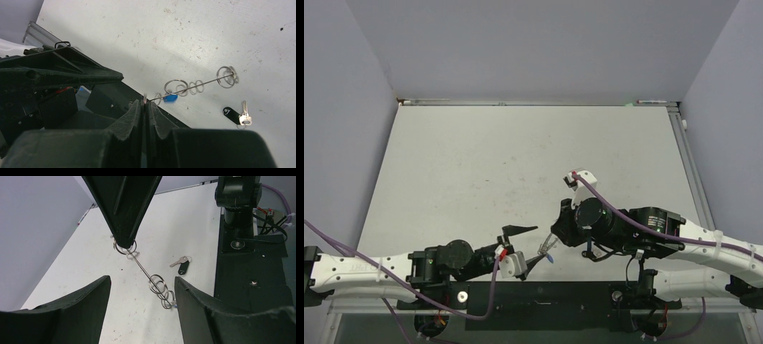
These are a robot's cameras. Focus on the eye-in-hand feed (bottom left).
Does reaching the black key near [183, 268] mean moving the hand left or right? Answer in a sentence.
Relative to the gripper, the black key near [183, 268] is on the right.

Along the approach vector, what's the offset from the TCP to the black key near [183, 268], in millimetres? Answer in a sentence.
In the gripper's forward direction, the gap from the tips to the black key near [183, 268] measures 159 millimetres.

